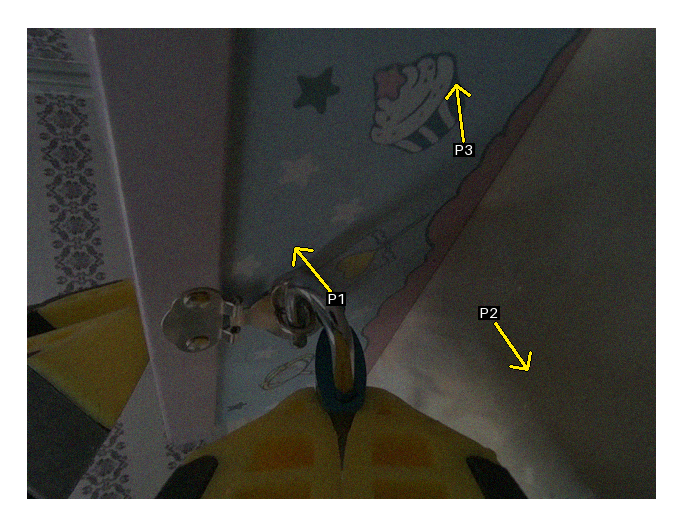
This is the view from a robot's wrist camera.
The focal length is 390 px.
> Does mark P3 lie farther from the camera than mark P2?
no
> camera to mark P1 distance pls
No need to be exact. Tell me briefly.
Along the camera's viewing axis, mark P1 is 78 millimetres out.
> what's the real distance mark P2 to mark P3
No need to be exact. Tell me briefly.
A string stretched from mark P2 to mark P3 would measure 61 millimetres.
